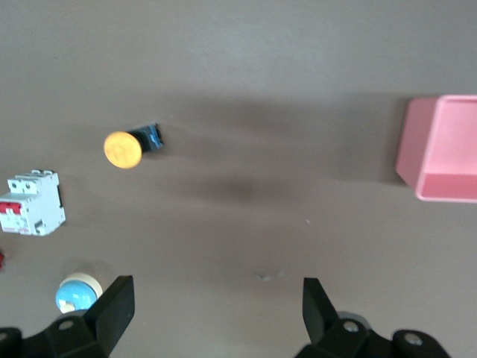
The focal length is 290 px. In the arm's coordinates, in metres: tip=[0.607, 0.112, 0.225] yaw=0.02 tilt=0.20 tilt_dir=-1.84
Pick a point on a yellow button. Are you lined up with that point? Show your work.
Yellow button: at (123, 150)
Spot straight below the gripper: (240, 171)
Offset right in the image ≈ -0.117 m
Offset up in the image ≈ 0.046 m
Image right, in the arm's axes = (cos(yaw), sin(yaw)) = (cos(0.02), sin(0.02)) = (1.000, 0.020)
Image up, in the arm's axes = (-sin(yaw), cos(yaw)) = (-0.020, 1.000)
Move = offset right * image right + offset up * image up = -0.117 * (1.000, 0.020) + 0.046 * (-0.020, 1.000) = (-0.118, 0.044) m
Target = tip + move = (0.607, 0.112) + (-0.118, 0.044) = (0.489, 0.156) m
Length of the move = sqrt((-0.118)^2 + 0.044^2) = 0.126 m
Lined up (within 0.02 m)? 0.126 >= 0.02, so no
